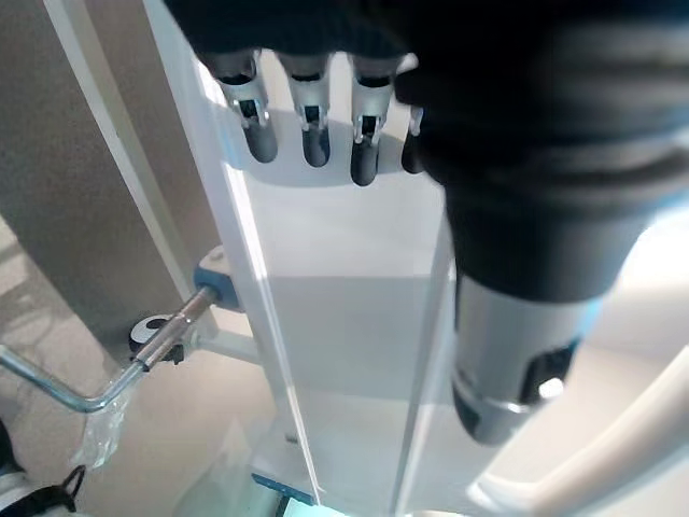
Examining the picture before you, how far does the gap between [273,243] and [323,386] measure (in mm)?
144

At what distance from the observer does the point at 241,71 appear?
0.10 metres

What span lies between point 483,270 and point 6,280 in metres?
0.65

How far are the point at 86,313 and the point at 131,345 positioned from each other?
9.9 cm

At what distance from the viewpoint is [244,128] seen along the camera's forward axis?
0.473 ft

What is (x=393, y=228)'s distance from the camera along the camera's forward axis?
0.17 metres

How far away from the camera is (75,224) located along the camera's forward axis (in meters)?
0.53

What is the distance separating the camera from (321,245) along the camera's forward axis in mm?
197

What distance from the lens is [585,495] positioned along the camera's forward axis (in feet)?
0.81

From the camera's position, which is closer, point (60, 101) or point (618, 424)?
point (618, 424)

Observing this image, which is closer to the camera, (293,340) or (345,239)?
(345,239)

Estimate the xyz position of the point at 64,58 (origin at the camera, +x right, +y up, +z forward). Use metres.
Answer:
(-0.393, 0.296, 0.457)

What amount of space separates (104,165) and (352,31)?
0.64m

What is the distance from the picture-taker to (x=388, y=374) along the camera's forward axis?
24.7cm

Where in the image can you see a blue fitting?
(214, 281)

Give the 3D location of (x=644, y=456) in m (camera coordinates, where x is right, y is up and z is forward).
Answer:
(0.174, -0.107, 0.197)

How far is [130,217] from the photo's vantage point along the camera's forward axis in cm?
60.1

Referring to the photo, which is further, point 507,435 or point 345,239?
point 345,239
